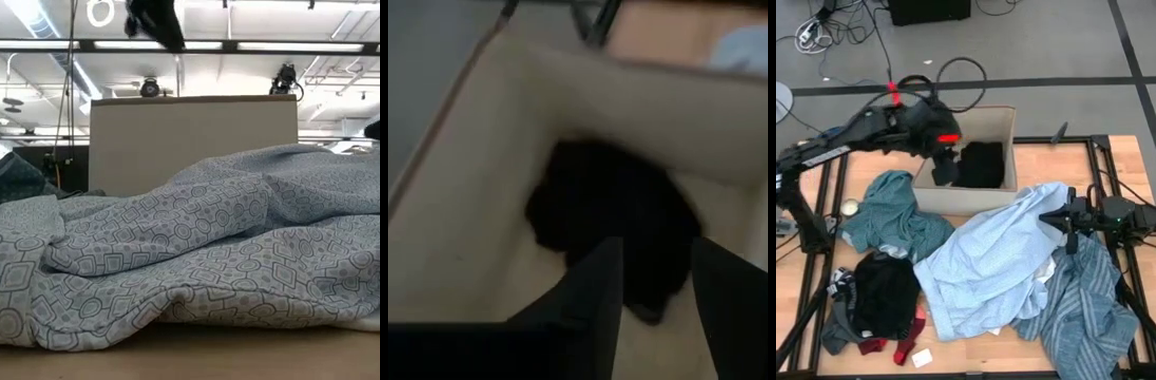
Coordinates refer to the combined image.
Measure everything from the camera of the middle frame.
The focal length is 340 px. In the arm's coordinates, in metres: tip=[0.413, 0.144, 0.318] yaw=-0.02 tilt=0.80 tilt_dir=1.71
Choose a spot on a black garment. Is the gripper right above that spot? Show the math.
Black garment: at (609, 215)
Where the gripper would land: (681, 323)
Error right in the picture ~ -0.073 m
Error up in the picture ~ 0.113 m
Picture right, in the arm's axes = (cos(yaw), sin(yaw)) = (cos(-0.02), sin(-0.02)) = (1.000, -0.020)
Picture up, in the arm's axes = (-sin(yaw), cos(yaw)) = (0.020, 1.000)
Move = error right * picture right + error up * picture up = -0.073 * (1.000, -0.020) + 0.113 * (0.020, 1.000) = (-0.071, 0.114) m
New position = tip + move = (0.413, 0.144) + (-0.071, 0.114) = (0.342, 0.258) m
Length of the move = sqrt((-0.071)**2 + 0.114**2) = 0.134 m
Lined up (within 0.02 m)? 0.134 >= 0.02, so no
